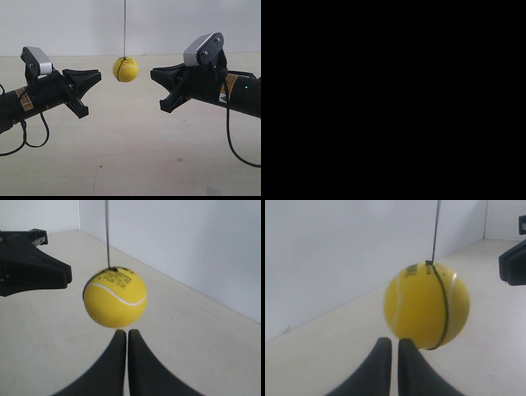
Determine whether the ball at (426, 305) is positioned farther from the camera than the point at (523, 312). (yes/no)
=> No.
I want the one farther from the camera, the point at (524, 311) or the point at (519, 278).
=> The point at (524, 311).
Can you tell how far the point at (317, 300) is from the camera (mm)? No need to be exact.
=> About 524mm.
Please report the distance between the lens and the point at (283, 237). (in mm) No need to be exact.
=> About 439mm.
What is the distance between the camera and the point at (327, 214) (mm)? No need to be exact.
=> About 494mm.
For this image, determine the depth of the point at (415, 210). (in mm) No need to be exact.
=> About 708mm.
